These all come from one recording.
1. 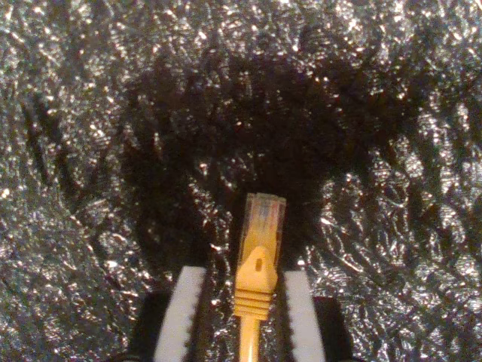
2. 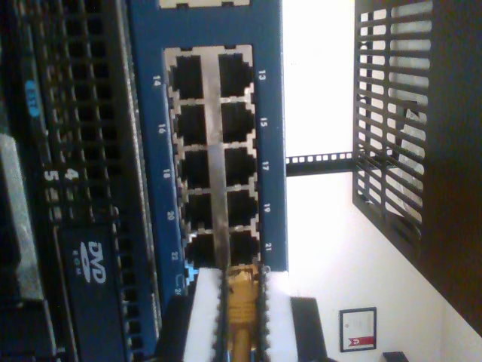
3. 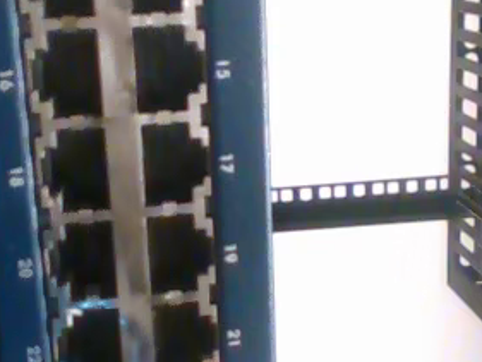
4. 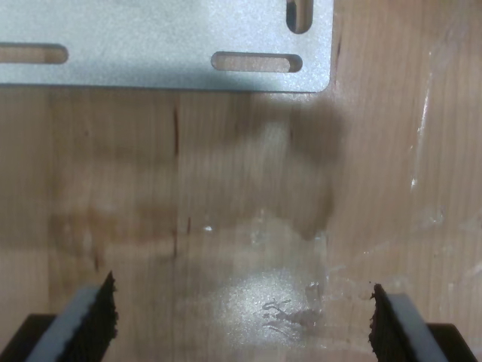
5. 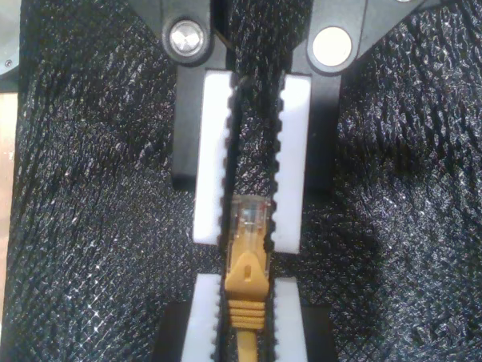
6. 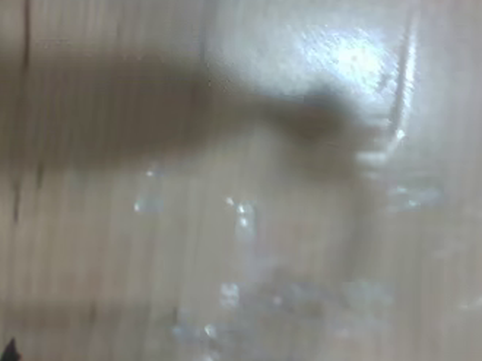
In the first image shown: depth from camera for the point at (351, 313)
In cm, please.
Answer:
15.5 cm.
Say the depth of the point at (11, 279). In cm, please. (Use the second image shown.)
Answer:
13.1 cm.
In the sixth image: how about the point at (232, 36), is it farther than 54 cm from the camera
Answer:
Nope.
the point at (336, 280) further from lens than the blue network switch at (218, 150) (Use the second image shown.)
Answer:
Yep.
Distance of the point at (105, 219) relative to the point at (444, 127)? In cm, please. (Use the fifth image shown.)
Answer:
28.5 cm.
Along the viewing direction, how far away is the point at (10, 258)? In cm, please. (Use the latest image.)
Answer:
22.1 cm.
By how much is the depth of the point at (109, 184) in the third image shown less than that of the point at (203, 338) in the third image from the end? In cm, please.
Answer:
2.6 cm.
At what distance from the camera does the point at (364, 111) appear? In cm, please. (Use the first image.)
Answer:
12.4 cm.
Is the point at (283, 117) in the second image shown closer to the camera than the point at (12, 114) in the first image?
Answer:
Nope.
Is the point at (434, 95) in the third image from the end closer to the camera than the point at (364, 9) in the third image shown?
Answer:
Yep.
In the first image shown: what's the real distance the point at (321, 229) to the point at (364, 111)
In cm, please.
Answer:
3.8 cm.
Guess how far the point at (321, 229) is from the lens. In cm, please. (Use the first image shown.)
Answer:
13.9 cm.
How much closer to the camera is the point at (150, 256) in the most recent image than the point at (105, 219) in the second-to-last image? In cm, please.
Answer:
19.3 cm.
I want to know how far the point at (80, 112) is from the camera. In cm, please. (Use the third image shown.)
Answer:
15.2 cm.
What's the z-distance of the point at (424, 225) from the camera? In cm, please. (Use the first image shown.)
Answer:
14.0 cm.
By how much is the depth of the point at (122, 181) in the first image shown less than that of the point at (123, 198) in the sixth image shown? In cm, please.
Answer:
9.5 cm.
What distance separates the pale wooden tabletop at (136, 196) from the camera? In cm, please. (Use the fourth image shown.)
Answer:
16.6 cm.
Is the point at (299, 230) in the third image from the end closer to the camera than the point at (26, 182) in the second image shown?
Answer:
Nope.
